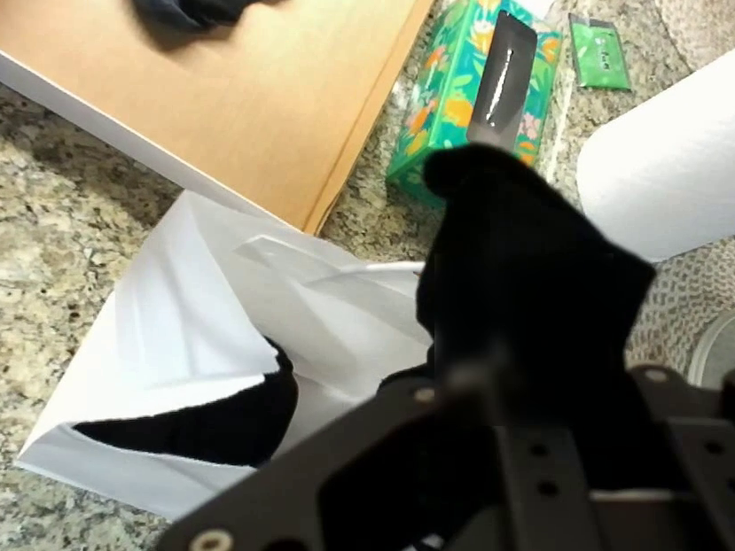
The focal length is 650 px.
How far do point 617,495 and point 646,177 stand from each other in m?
0.537

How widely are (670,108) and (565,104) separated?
0.133 m

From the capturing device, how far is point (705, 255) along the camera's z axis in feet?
2.315

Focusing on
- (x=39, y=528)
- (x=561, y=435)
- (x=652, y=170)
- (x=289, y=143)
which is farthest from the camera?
(x=289, y=143)

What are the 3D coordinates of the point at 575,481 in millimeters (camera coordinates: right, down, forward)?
(29, 29, 87)

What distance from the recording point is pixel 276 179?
2.045 feet

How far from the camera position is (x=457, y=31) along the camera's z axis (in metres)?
0.670

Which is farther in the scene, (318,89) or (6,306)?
(318,89)

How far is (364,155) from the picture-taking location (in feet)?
2.227

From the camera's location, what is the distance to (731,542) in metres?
0.072

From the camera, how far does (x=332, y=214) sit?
2.120 feet

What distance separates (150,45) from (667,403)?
59.0 cm

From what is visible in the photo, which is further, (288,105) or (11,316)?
(288,105)

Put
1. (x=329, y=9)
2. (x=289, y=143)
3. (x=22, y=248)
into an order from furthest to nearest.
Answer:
(x=329, y=9) → (x=289, y=143) → (x=22, y=248)

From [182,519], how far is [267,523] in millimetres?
12

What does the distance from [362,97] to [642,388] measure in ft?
1.995

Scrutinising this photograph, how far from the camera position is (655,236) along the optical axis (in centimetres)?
60.3

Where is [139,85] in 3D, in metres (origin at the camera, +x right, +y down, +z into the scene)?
(-0.197, -0.165, 0.587)

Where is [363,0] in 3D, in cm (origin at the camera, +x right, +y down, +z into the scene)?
(-0.3, -30.0, 71.9)

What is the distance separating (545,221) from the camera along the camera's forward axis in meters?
0.119

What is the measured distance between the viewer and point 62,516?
1.602ft

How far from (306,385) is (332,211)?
19.0cm

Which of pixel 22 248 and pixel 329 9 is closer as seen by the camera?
pixel 22 248
